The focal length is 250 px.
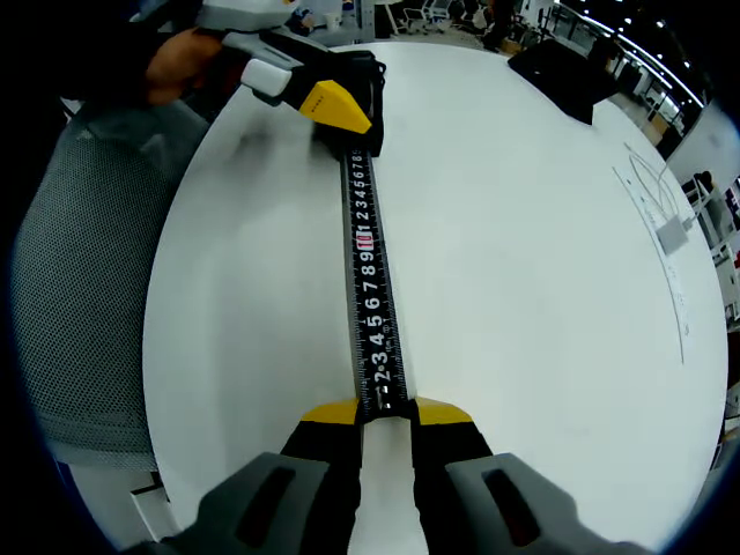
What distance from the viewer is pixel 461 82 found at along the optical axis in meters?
0.255

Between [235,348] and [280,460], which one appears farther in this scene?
[235,348]

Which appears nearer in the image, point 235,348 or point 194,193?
point 235,348

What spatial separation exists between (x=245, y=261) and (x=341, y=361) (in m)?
0.098

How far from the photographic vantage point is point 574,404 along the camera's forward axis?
0.380ft

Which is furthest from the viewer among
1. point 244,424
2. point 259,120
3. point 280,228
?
point 259,120

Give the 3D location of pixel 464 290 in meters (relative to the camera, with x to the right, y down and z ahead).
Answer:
(0.053, 0.004, 0.147)

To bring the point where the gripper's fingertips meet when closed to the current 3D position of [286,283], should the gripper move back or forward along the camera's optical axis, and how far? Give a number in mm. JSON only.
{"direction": "forward", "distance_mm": 25}

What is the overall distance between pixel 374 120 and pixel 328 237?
0.313 feet

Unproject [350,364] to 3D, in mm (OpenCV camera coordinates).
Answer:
(-16, 46, 133)

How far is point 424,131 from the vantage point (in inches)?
7.98

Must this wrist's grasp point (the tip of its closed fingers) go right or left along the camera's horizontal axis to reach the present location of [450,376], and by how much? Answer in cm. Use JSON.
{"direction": "right", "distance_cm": 3.6}

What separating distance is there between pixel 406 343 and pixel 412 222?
8.2 centimetres

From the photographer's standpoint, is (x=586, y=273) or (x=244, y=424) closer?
(x=244, y=424)

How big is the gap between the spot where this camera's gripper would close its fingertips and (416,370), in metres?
0.022

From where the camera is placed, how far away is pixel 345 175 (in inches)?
6.39

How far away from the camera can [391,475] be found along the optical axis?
0.109 metres

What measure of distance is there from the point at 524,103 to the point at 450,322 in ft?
1.167

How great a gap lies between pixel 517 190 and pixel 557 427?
0.189 meters

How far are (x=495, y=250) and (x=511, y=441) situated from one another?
0.128 meters

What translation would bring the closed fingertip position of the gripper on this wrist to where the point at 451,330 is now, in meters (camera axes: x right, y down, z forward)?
(0.038, -0.035, 0.013)

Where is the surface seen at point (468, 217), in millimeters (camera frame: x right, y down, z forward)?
(64, -48, 165)

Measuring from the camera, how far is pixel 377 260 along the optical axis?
138 mm

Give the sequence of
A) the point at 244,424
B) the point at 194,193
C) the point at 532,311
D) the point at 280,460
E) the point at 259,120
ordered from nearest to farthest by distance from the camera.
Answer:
the point at 280,460 < the point at 244,424 < the point at 532,311 < the point at 194,193 < the point at 259,120

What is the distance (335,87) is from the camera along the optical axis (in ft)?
0.408

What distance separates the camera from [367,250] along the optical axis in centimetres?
13.9

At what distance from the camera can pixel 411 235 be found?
16.1cm
